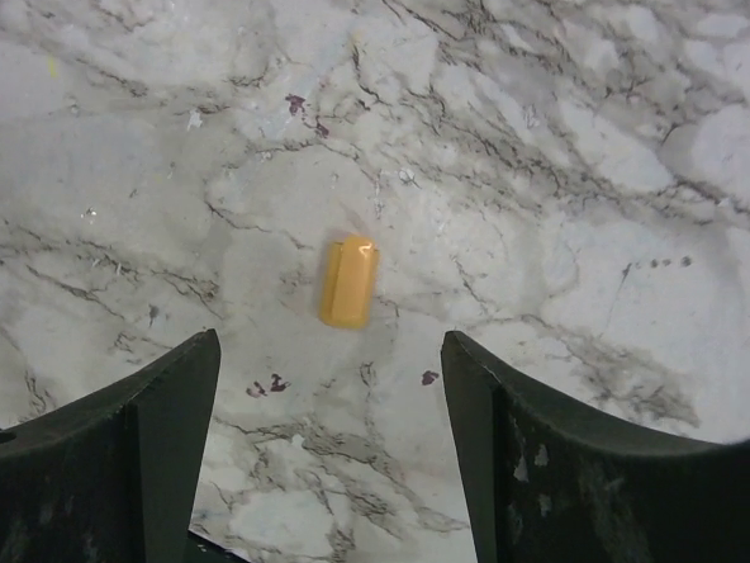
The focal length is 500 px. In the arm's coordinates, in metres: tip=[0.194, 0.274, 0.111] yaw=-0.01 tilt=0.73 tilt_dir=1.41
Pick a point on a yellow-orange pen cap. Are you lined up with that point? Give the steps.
Yellow-orange pen cap: pixel (354, 256)
Spot straight below the gripper: (311, 289)
Gap right in the image: about 0.019 m
Gap up in the image: about 0.017 m
Image right, in the arm's axes = (cos(yaw), sin(yaw)) = (cos(-0.01), sin(-0.01)) = (1.000, -0.010)
Image up, in the arm's axes = (-sin(yaw), cos(yaw)) = (0.010, 1.000)
Move = gap right * image right + gap up * image up = 0.019 * (1.000, -0.010) + 0.017 * (0.010, 1.000) = (0.019, 0.017) m
Goal = tip + move = (0.194, 0.274) + (0.019, 0.017) = (0.213, 0.291) m
Distance to move = sqrt(0.019^2 + 0.017^2) = 0.025 m
Lined up (within 0.02 m)? 0.025 >= 0.02, so no
